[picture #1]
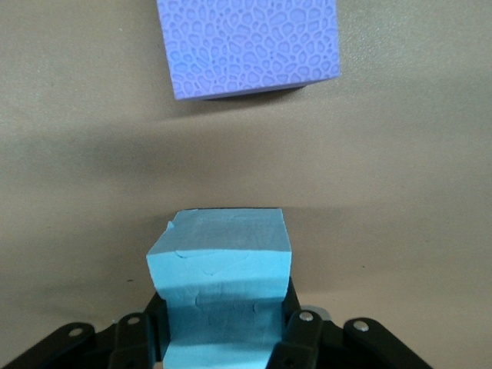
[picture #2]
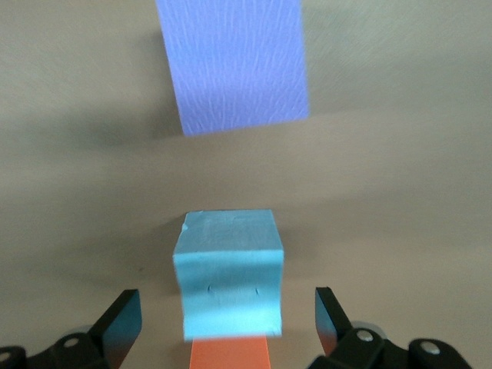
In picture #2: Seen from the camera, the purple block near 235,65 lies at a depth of 12 centimetres.
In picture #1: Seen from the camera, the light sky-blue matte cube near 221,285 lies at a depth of 13 centimetres.
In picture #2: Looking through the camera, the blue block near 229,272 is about 16 centimetres away.
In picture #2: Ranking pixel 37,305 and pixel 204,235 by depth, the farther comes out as pixel 37,305.
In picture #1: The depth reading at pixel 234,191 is 17 centimetres.
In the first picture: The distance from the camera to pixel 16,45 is 15 centimetres.
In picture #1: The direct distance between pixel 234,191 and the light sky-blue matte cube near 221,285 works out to 6 centimetres.
